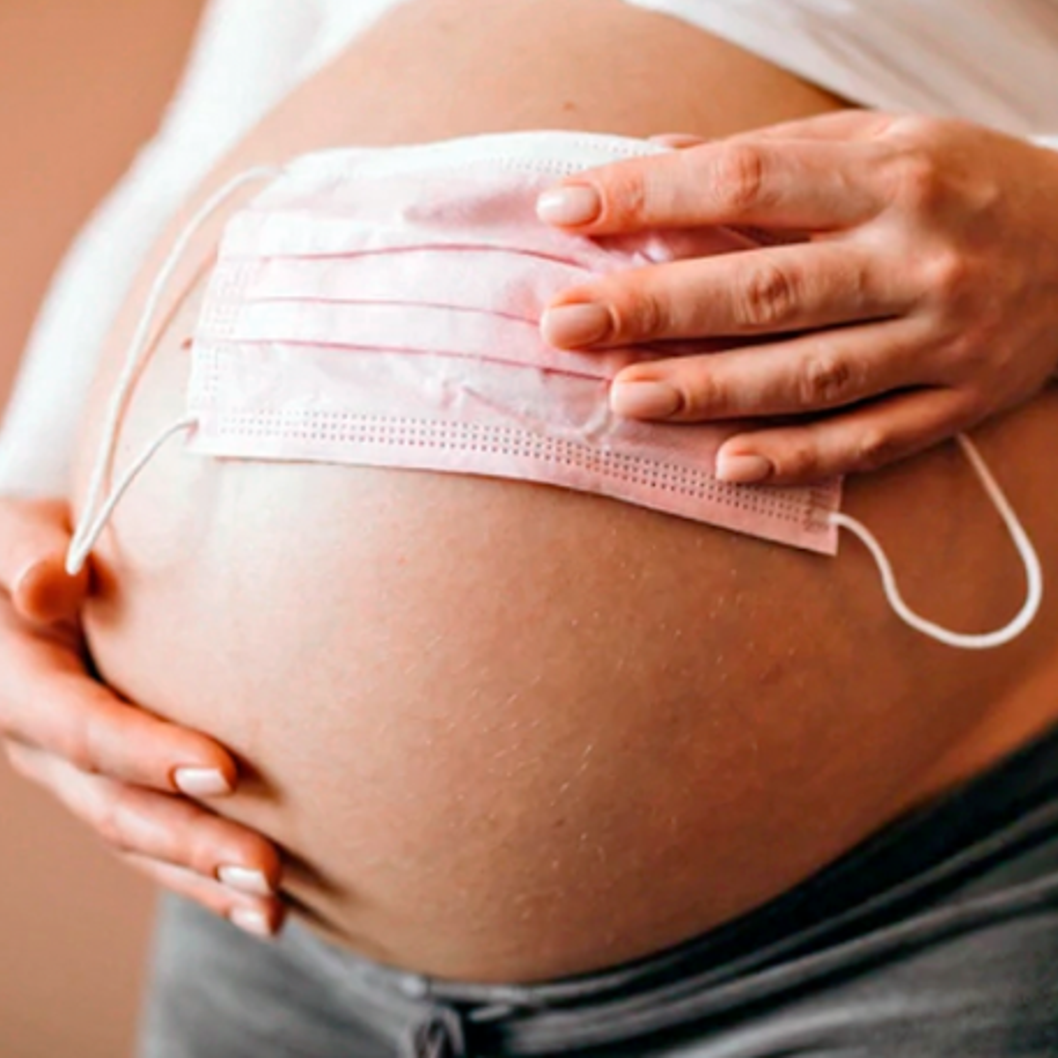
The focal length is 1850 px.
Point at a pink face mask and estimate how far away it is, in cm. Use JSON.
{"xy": [457, 348], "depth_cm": 48.5}
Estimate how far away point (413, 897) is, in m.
0.517
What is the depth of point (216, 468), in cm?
50.4
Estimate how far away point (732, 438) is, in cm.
49.0
